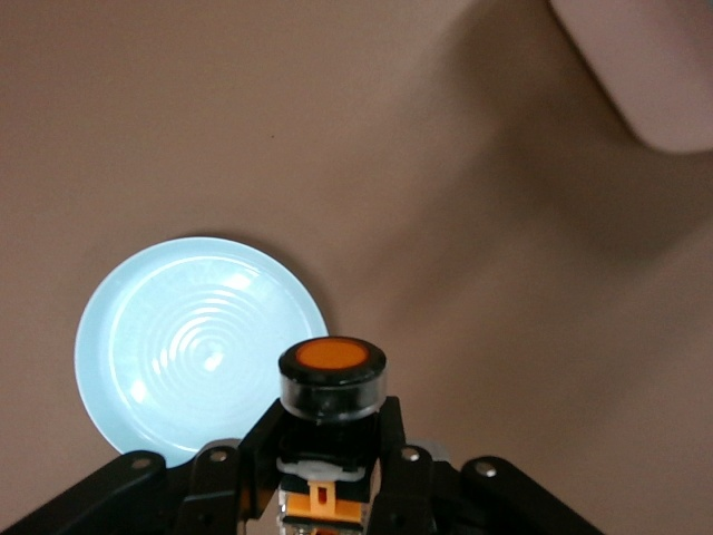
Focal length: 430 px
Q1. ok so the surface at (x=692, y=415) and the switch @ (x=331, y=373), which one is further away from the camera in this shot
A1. The surface at (x=692, y=415) is deeper.

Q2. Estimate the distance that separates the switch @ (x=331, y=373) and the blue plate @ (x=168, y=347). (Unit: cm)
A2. It comes to 24.6 cm.

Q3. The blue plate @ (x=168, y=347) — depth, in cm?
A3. I'd estimate 32.2 cm.

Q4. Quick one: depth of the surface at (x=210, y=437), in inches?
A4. Somewhere near 13.1 in.

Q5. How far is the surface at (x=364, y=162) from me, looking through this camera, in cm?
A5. Depth: 32.8 cm.

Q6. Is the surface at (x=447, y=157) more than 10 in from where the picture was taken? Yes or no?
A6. yes

